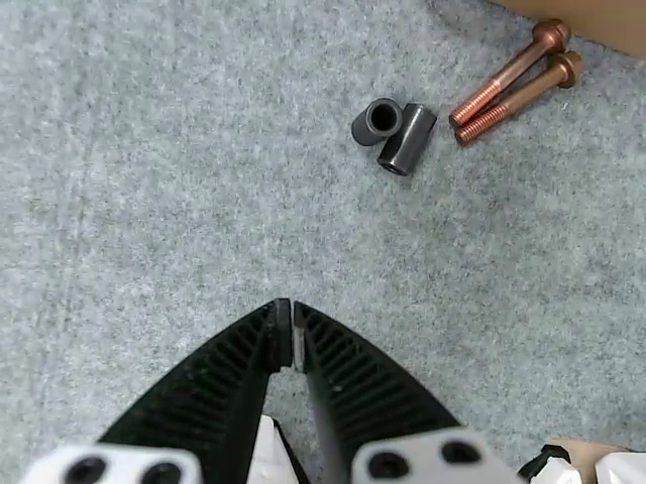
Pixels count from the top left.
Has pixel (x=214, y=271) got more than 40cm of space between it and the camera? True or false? false
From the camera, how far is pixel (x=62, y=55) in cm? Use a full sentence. From the lens, pixel (x=62, y=55) is about 21.5cm away.
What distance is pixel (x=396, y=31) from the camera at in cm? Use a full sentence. The camera's distance to pixel (x=396, y=31) comes out to 23.1cm.
